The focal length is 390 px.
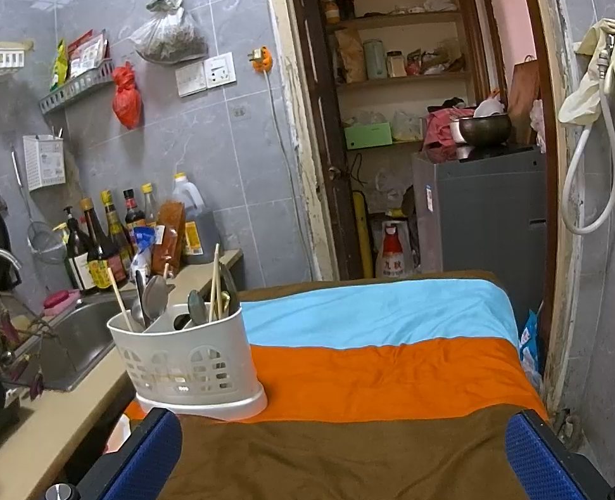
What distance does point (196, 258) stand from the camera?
3.393 ft

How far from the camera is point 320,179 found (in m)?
1.054

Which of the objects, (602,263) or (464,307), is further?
(602,263)

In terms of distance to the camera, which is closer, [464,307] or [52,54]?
[464,307]

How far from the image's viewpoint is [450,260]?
136.9 cm

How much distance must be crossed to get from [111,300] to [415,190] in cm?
131.8

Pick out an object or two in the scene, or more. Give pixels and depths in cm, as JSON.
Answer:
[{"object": "steel sink", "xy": [80, 338], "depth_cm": 92.0}, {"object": "kitchen counter", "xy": [43, 439], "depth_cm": 41.8}, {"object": "caddy", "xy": [192, 365], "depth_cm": 40.9}]

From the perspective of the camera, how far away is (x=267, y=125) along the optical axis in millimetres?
990

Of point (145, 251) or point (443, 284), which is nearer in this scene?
point (443, 284)

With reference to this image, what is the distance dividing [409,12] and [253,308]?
1.997 m

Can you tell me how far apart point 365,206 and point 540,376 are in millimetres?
1218

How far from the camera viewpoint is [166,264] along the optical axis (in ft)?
3.223

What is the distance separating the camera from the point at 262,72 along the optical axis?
37.15 inches

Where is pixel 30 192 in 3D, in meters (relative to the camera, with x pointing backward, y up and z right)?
(-0.925, 0.195, -0.816)

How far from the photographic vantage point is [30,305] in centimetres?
89.6

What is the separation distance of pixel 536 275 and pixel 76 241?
1.597 meters

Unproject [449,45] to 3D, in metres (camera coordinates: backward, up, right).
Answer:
(-1.949, 1.226, 0.790)

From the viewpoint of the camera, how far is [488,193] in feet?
4.153
